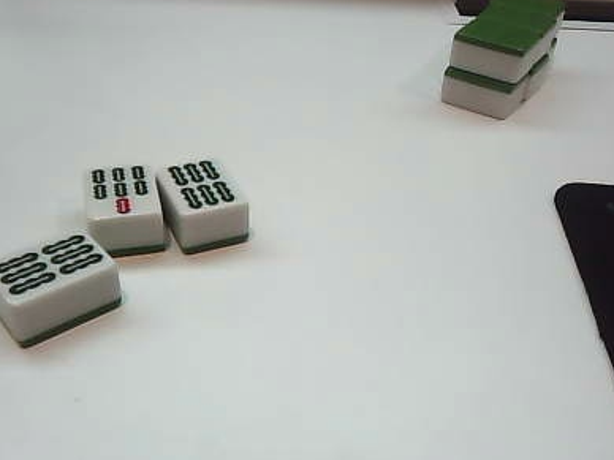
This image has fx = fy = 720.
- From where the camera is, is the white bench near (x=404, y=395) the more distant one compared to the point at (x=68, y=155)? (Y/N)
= N
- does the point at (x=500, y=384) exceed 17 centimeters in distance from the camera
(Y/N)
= Y
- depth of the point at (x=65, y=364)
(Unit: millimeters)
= 265
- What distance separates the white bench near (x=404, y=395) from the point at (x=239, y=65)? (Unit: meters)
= 0.297
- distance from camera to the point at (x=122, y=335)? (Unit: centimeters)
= 27.9
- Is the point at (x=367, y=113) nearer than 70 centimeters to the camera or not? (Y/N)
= Y
